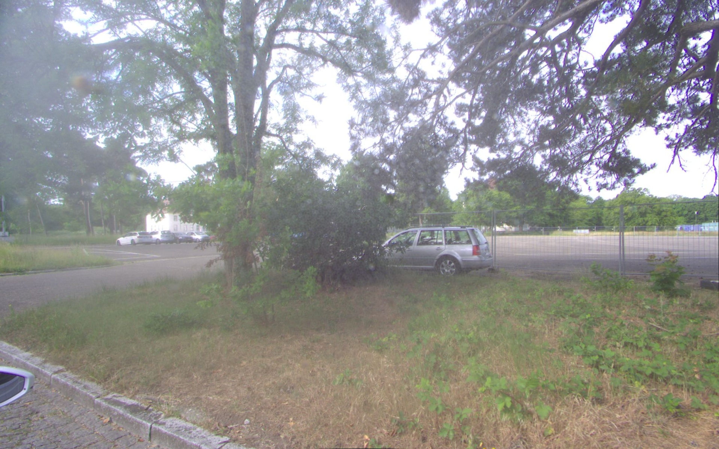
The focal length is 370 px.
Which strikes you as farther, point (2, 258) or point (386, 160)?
point (2, 258)

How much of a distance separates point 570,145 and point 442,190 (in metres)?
4.47

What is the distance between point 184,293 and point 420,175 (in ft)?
18.0

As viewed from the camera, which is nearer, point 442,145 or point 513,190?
point 442,145

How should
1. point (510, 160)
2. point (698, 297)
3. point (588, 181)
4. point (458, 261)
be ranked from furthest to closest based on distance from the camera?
1. point (510, 160)
2. point (588, 181)
3. point (458, 261)
4. point (698, 297)

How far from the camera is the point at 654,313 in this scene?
5162 mm

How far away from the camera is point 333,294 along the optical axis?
7667 mm

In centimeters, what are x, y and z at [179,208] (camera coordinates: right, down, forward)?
(-217, -26, 444)

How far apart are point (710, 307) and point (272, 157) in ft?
33.5

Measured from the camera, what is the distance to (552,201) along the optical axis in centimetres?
1091

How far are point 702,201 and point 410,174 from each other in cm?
753

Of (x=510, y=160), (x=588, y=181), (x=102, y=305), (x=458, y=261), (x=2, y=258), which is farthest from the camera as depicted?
(x=2, y=258)

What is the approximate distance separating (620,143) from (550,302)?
21.1 feet

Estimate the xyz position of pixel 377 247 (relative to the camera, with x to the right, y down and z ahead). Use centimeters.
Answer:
(47, 42, 987)

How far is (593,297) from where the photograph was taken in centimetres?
630

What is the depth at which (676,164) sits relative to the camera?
8.69 m

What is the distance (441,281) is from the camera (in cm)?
913

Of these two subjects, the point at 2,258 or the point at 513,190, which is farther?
the point at 2,258

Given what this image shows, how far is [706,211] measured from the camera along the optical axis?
910cm

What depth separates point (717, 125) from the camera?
33.7ft

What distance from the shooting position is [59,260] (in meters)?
15.3

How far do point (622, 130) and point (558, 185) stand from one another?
2.64 m

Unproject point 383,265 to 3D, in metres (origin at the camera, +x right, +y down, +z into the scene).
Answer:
(0.49, 0.69, 7.80)
